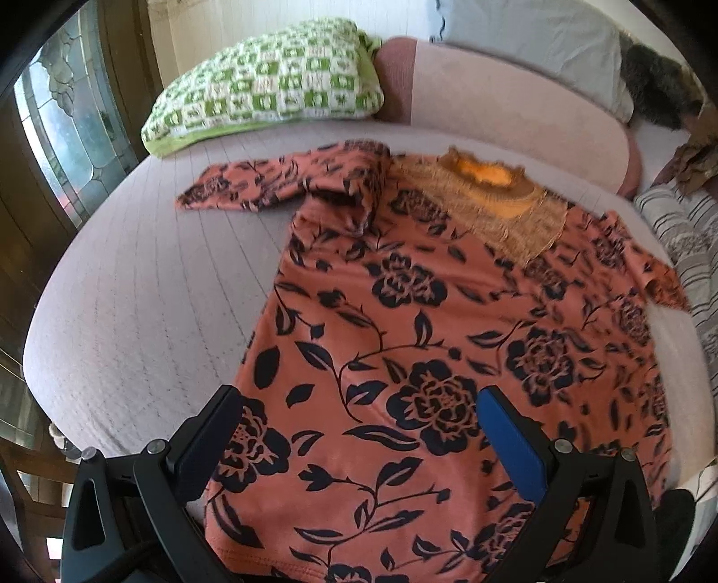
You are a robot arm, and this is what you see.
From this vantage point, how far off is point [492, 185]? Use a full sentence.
Point [492, 185] appears at a camera distance of 344 millimetres.
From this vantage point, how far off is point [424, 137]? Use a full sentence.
Point [424, 137] appears at a camera distance of 466 millimetres.
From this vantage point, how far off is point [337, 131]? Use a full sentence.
Point [337, 131] appears at a camera distance of 454 millimetres.
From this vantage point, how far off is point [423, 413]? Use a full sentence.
Point [423, 413] appears at a camera distance of 167 millimetres.
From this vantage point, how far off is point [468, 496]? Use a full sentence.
Point [468, 496] appears at a camera distance of 137 millimetres.
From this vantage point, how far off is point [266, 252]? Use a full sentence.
Point [266, 252] appears at a camera distance of 266 millimetres.
